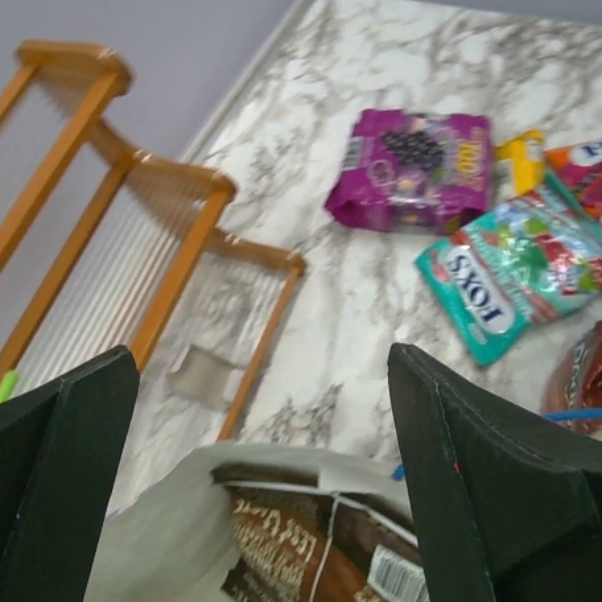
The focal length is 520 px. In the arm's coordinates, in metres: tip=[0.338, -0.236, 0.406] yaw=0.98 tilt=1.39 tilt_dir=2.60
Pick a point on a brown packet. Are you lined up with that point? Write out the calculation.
Brown packet: at (317, 545)
Spot straight below the gripper: (341, 452)
Gap right in the picture ≈ -0.036 m
Gap up in the picture ≈ -0.038 m
Picture right, in the arm's axes = (cos(yaw), sin(yaw)) = (cos(0.98), sin(0.98)) = (0.557, 0.830)
Picture up, in the arm's axes = (-sin(yaw), cos(yaw)) = (-0.830, 0.557)
Move = gap right × picture right + gap up × picture up = -0.036 × (0.557, 0.830) + (-0.038) × (-0.830, 0.557) = (0.011, -0.051) m
New position = tip + move = (0.338, -0.236) + (0.011, -0.051) = (0.349, -0.287) m
Distance to move = √(0.011² + (-0.051)²) = 0.052 m
Lined up (within 0.02 m)? 0.052 ≥ 0.02, so no
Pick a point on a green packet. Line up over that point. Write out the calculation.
Green packet: at (523, 266)
Spot straight below the gripper: (341, 452)
Gap right in the picture ≈ 0.157 m
Gap up in the picture ≈ 0.208 m
Picture right, in the arm's axes = (cos(yaw), sin(yaw)) = (cos(0.98), sin(0.98)) = (0.557, 0.830)
Picture up, in the arm's axes = (-sin(yaw), cos(yaw)) = (-0.830, 0.557)
Move = gap right × picture right + gap up × picture up = 0.157 × (0.557, 0.830) + 0.208 × (-0.830, 0.557) = (-0.085, 0.246) m
New position = tip + move = (0.338, -0.236) + (-0.085, 0.246) = (0.253, 0.010) m
Distance to move = √((-0.085)² + 0.246²) = 0.260 m
Already lined up (within 0.02 m)? 0.260 ≥ 0.02, so no
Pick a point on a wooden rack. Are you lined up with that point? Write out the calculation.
Wooden rack: at (79, 77)
Spot straight below the gripper: (341, 452)
Gap right in the picture ≈ -0.179 m
Gap up in the picture ≈ 0.285 m
Picture right, in the arm's axes = (cos(yaw), sin(yaw)) = (cos(0.98), sin(0.98)) = (0.557, 0.830)
Picture up, in the arm's axes = (-sin(yaw), cos(yaw)) = (-0.830, 0.557)
Move = gap right × picture right + gap up × picture up = -0.179 × (0.557, 0.830) + 0.285 × (-0.830, 0.557) = (-0.336, 0.010) m
New position = tip + move = (0.338, -0.236) + (-0.336, 0.010) = (0.002, -0.226) m
Distance to move = √((-0.336)² + 0.010²) = 0.336 m
Lined up (within 0.02 m)? 0.336 ≥ 0.02, so no
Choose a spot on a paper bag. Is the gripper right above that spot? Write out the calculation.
Paper bag: at (168, 549)
Spot straight below the gripper: (341, 452)
Gap right in the picture ≈ -0.138 m
Gap up in the picture ≈ -0.038 m
Picture right, in the arm's axes = (cos(yaw), sin(yaw)) = (cos(0.98), sin(0.98)) = (0.557, 0.830)
Picture up, in the arm's axes = (-sin(yaw), cos(yaw)) = (-0.830, 0.557)
Move = gap right × picture right + gap up × picture up = -0.138 × (0.557, 0.830) + (-0.038) × (-0.830, 0.557) = (-0.045, -0.136) m
New position = tip + move = (0.338, -0.236) + (-0.045, -0.136) = (0.293, -0.372) m
Distance to move = √((-0.045)² + (-0.136)²) = 0.143 m
Lined up (within 0.02 m)? 0.143 ≥ 0.02, so no
